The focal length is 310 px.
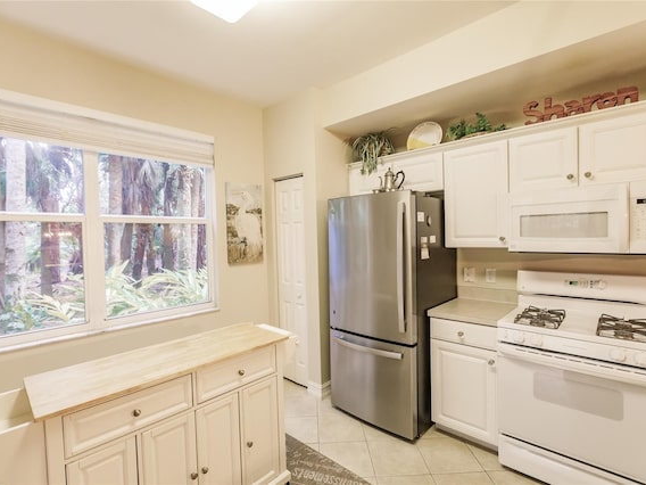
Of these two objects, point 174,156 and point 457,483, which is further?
point 174,156

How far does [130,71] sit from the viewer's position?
7.84ft

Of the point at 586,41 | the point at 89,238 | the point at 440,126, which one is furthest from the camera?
the point at 440,126

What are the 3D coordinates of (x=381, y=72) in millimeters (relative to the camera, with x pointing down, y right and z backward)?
(-1344, 462, -2476)

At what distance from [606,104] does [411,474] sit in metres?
2.55

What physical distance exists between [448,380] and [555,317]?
81 cm

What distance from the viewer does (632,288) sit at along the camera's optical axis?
1906mm

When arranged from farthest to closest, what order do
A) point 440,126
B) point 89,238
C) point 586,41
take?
1. point 440,126
2. point 89,238
3. point 586,41

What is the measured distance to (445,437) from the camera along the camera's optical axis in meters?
2.28

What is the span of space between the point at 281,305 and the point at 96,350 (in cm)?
161

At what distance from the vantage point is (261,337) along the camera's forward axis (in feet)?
5.93

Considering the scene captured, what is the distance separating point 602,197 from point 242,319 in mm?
2924

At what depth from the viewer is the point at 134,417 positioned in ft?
4.27

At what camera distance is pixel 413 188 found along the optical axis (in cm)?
262

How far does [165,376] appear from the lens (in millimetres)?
1350

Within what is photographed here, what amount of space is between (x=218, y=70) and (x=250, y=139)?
2.58 ft

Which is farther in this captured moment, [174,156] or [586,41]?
[174,156]

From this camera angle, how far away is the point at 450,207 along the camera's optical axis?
2435 millimetres

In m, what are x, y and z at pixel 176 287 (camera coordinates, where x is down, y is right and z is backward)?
(0.40, -1.30, -2.79)

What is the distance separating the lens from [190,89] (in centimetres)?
274

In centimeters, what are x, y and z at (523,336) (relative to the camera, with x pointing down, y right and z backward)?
(54, 116, -182)

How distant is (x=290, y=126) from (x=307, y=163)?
17.4 inches
